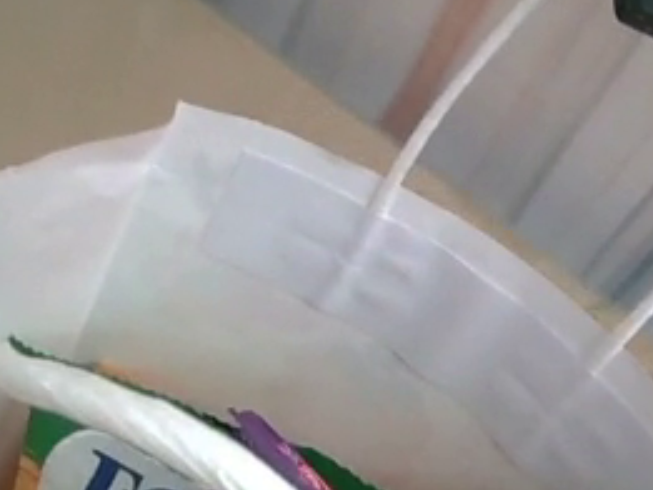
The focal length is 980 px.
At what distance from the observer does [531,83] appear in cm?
71.5

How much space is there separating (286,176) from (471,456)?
0.092m

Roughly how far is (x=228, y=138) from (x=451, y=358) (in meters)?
0.087

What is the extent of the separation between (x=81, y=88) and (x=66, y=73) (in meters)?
0.015

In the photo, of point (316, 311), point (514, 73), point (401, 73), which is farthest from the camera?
point (401, 73)

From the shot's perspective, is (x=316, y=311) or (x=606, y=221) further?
(x=606, y=221)

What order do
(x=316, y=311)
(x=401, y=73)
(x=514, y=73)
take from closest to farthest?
(x=316, y=311) < (x=514, y=73) < (x=401, y=73)

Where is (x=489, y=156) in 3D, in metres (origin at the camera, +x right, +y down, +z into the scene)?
(0.130, -0.071, 0.768)

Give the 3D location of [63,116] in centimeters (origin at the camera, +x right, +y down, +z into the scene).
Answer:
(-16.6, -8.2, 63.4)

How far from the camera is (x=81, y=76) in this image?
26.10 inches

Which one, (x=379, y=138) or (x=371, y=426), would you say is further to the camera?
(x=379, y=138)

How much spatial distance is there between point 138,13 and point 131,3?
0.013 metres

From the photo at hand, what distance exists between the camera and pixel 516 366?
26.4 centimetres

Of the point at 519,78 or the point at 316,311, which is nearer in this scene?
the point at 316,311

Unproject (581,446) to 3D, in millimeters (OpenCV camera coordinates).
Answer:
(67, 53, 253)

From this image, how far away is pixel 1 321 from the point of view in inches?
10.07

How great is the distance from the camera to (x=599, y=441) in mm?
250

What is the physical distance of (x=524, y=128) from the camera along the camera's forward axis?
73.7cm

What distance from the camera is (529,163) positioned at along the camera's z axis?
0.750m

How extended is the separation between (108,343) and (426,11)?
0.512 m

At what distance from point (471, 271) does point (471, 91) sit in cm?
50.0

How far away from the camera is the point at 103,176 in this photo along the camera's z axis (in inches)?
9.93

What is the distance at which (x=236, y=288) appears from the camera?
0.281 m
